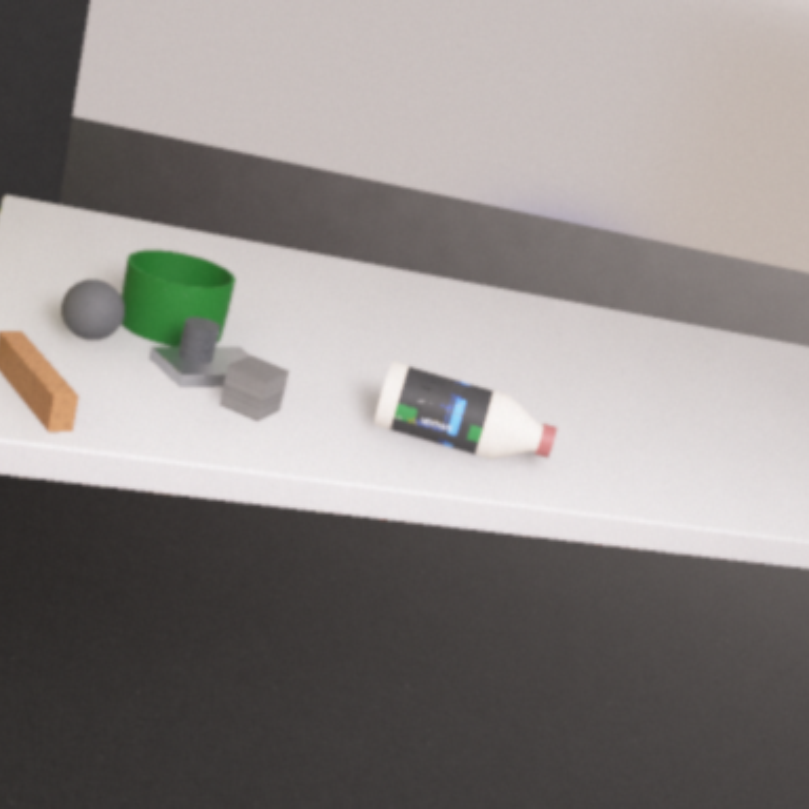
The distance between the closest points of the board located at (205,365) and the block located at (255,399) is 1.8cm.
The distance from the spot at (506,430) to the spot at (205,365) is 28.2cm.
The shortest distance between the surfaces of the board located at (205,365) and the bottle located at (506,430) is 10.6cm.
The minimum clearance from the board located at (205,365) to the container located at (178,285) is 2.2cm.
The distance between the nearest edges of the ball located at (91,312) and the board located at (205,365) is 3.6cm.
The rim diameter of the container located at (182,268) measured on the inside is 9.9cm.
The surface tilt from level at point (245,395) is 90°.
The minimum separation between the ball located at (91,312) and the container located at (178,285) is 2.1cm.
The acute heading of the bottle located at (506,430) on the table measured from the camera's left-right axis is 7°.
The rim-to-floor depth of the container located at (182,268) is 5.5cm.
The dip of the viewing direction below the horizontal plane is 21°.
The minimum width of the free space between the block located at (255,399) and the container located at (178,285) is 10.3cm.
